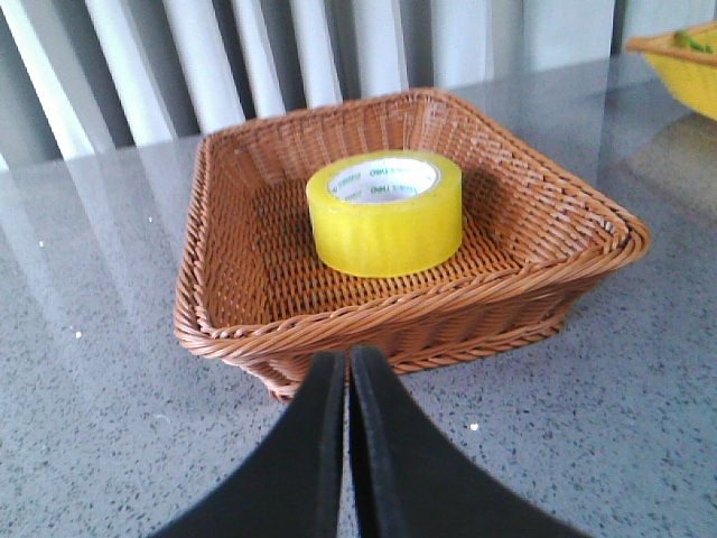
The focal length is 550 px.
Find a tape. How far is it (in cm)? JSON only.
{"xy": [384, 207], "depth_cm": 34.8}
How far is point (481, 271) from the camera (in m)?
0.359
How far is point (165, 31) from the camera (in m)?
0.691
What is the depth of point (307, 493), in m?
0.065
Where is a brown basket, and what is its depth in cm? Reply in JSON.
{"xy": [260, 303], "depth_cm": 35.3}
